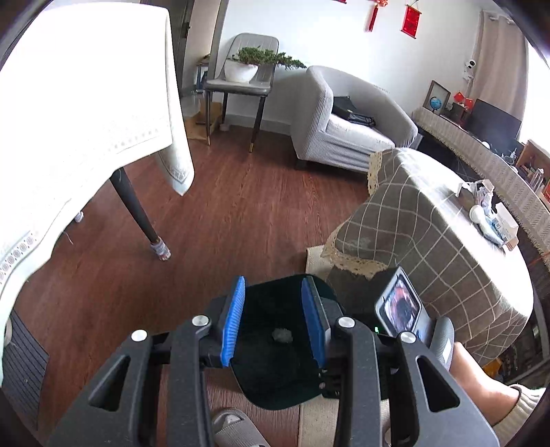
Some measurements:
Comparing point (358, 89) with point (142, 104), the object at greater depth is point (358, 89).
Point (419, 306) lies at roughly 163 millimetres from the camera.
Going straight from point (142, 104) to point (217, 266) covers 560 millimetres.
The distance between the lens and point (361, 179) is 1368 millimetres.
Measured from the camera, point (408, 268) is 241 millimetres away.
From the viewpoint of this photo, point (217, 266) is 702 millimetres away.
